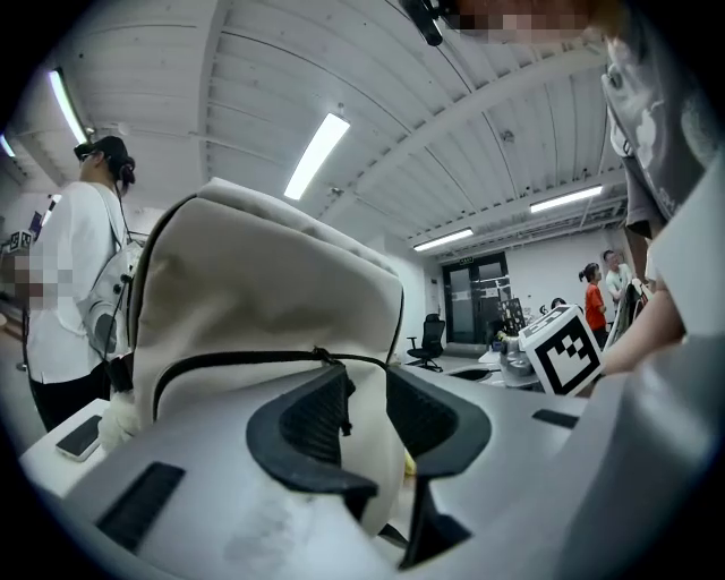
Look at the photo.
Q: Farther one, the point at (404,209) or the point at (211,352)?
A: point at (404,209)
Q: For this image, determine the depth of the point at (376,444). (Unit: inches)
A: 5.7
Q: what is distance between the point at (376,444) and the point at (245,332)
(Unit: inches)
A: 6.9
